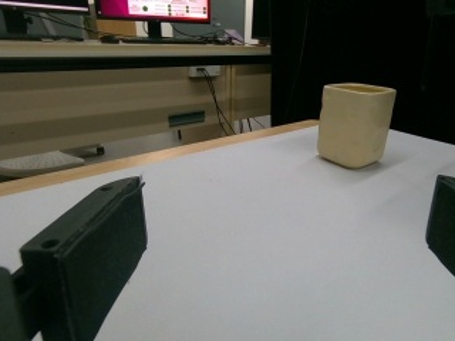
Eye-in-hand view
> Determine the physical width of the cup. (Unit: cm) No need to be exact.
10 cm
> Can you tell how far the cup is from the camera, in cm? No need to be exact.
41 cm
